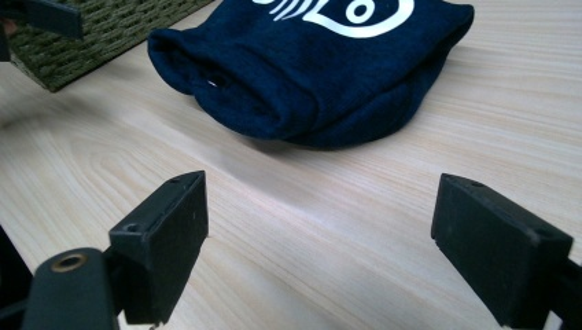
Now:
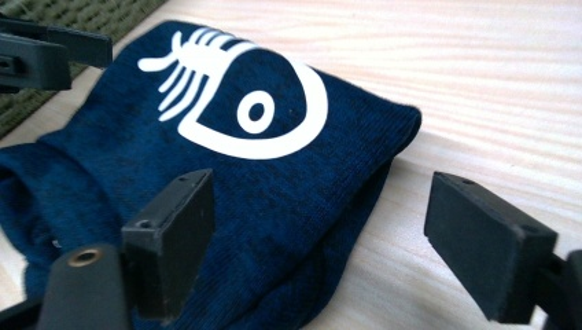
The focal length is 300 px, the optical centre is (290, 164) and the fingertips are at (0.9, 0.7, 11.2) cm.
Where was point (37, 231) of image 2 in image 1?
[192, 77]
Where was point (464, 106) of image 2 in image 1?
[494, 34]
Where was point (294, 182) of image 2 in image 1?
[391, 43]
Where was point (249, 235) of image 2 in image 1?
[359, 72]
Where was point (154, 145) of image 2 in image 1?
[287, 25]
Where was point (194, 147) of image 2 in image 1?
[318, 27]
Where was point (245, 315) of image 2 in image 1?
[363, 105]
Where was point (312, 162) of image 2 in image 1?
[404, 32]
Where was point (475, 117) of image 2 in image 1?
[502, 39]
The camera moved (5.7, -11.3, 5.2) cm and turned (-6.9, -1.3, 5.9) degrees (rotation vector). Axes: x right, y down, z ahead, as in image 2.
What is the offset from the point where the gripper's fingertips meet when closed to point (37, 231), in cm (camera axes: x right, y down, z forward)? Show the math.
Match in image 1: (192, 77)
Lens distortion: small
Corrected for the turn = (192, 77) rotated by (6.9, 1.3, -5.9) degrees = (185, 48)
Shift in y = 48 - 231 = -183 px
Pixels from centre = 48 - 164 = -116 px
Depth = (focal length * move down - pixels from centre * move ahead) / shift = (300 * (-11.3) - (-116) * 5.2) / (-183) = (-3390 - (-603.2)) / (-183) = -2786.8 / (-183) = 15.2 cm
Right of the camera: about -13.0 cm
Down from the camera: about 3.4 cm
Offset = (right, down, depth) - fingertips = (-13.0, 3.4, 15.2) - (0.9, 0.7, 11.2) = (-13.9, 2.7, 4.0) cm
Would the fingertips close on that exact spot? no
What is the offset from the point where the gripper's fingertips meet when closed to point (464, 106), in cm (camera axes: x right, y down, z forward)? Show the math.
Match in image 1: (494, 34)
Lens distortion: small
Corrected for the turn = (494, 34) rotated by (6.9, 1.3, -5.9) degrees = (501, -37)
Shift in y = -37 - 106 = -143 px
Pixels from centre = -37 - 164 = -201 px
Depth = (focal length * move down - pixels from centre * move ahead) / shift = (300 * (-11.3) - (-201) * 5.2) / (-143) = (-3390 - (-1045.2)) / (-143) = -2344.8 / (-143) = 16.4 cm
Right of the camera = (x - centre x) * depth / focal length = (464 - 290) * 16.4 / 300 = 9.5 cm
Down from the camera = (y - centre y) * depth / focal length = (106 - 164) * 16.4 / 300 = -3.2 cm
Offset = (right, down, depth) - fingertips = (9.5, -3.2, 16.4) - (0.9, 0.7, 11.2) = (8.6, -3.9, 5.2) cm
Would the fingertips close on that exact spot? no
